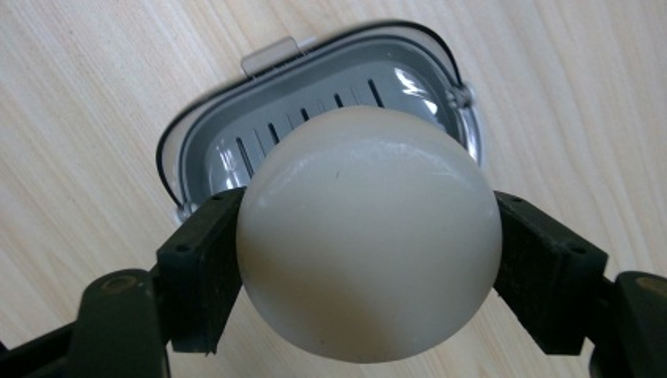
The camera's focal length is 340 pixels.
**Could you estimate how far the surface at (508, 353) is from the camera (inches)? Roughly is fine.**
9

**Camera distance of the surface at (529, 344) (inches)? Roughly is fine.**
8

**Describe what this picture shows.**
A black gripper holds a smooth, rounded cream-white object above a grey slotted container on a light wood-grain surface.

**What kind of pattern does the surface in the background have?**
It has a pale, streaky wood-grain pattern.

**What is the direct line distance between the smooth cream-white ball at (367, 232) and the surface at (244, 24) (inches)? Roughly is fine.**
6

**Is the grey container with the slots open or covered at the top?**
Open at the top

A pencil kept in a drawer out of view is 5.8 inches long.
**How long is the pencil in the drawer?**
5.8 inches

